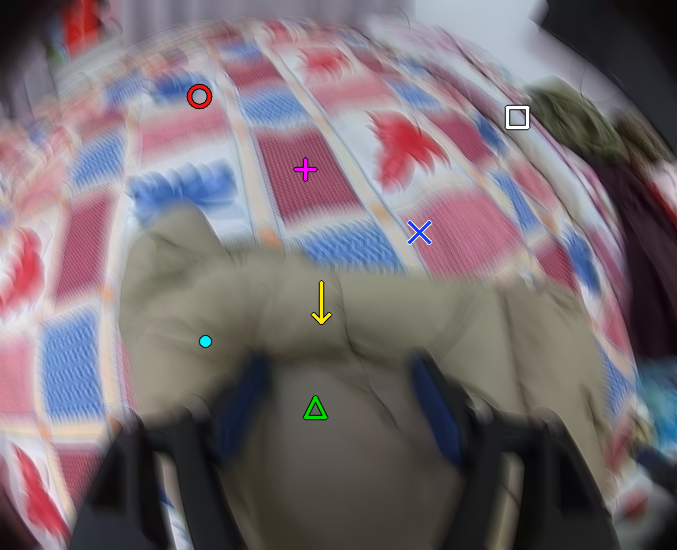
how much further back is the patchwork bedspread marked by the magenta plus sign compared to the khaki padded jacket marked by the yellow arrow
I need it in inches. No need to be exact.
Just about 6 inches.
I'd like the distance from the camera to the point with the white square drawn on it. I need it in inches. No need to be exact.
Its depth is about 15 inches.
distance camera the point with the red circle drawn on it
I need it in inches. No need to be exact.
Depth: 11 inches.
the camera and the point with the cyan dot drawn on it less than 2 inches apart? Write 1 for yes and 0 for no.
0
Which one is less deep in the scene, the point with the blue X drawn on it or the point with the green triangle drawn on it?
It looks like the point with the green triangle drawn on it is nearer.
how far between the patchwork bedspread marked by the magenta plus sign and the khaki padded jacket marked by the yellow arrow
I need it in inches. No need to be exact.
Best guess: 9 inches.
